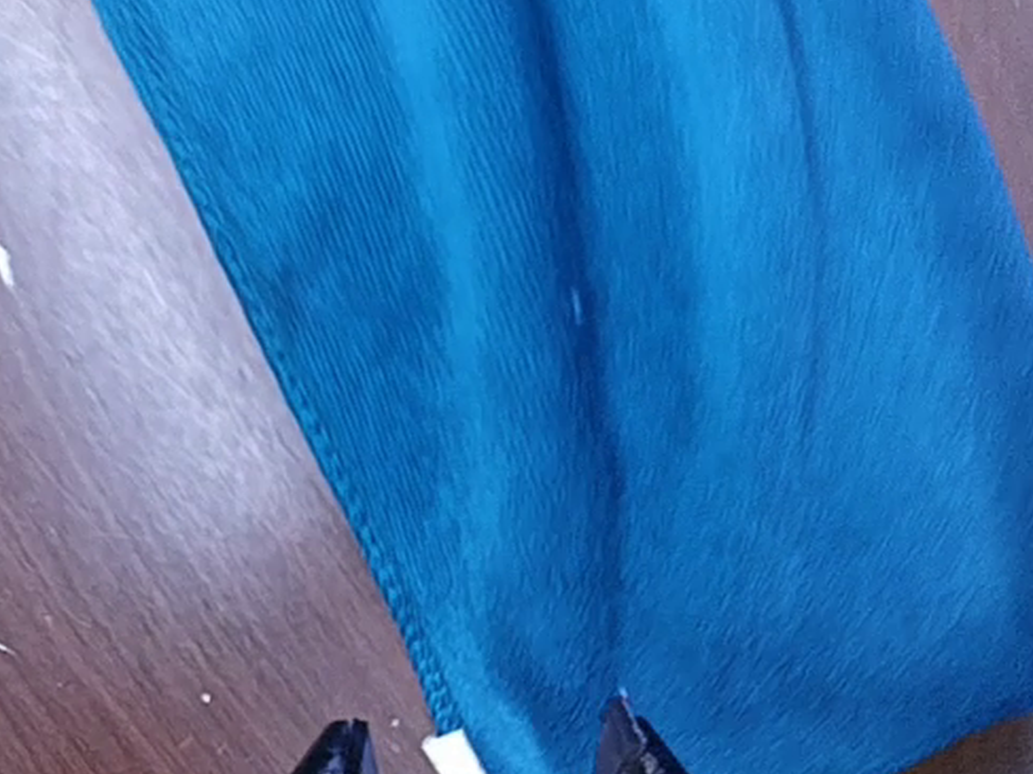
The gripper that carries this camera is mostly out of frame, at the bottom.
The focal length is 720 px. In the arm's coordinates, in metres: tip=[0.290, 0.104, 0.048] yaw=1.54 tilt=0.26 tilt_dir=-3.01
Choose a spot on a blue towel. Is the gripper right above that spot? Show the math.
Blue towel: pixel (588, 170)
Going straight down, the gripper lands at: (494, 635)
Error right in the image ≈ 0.016 m
Error up in the image ≈ 0.082 m
Image right, in the arm's axes = (cos(yaw), sin(yaw)) = (cos(1.54), sin(1.54)) = (0.031, 1.000)
Image up, in the arm's axes = (-sin(yaw), cos(yaw)) = (-1.000, 0.031)
Move = error right × image right + error up × image up = 0.016 × (0.031, 1.000) + 0.082 × (-1.000, 0.031) = (-0.082, 0.019) m
Target = tip + move = (0.290, 0.104) + (-0.082, 0.019) = (0.208, 0.123) m
Length of the move = √((-0.082)² + 0.019²) = 0.084 m
Lined up (within 0.02 m)? 0.084 ≥ 0.02, so no
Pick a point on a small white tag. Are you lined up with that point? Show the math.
Small white tag: pixel (452, 755)
Going straight down, the gripper lands at: (494, 635)
Error right in the image ≈ -0.009 m
Error up in the image ≈ -0.031 m
Image right, in the arm's axes = (cos(yaw), sin(yaw)) = (cos(1.54), sin(1.54)) = (0.031, 1.000)
Image up, in the arm's axes = (-sin(yaw), cos(yaw)) = (-1.000, 0.031)
Move = error right × image right + error up × image up = -0.009 × (0.031, 1.000) + (-0.031) × (-1.000, 0.031) = (0.031, -0.010) m
Target = tip + move = (0.290, 0.104) + (0.031, -0.010) = (0.321, 0.094) m
Length of the move = √(0.031² + (-0.010)²) = 0.033 m
Lined up (within 0.02 m)? 0.033 ≥ 0.02, so no
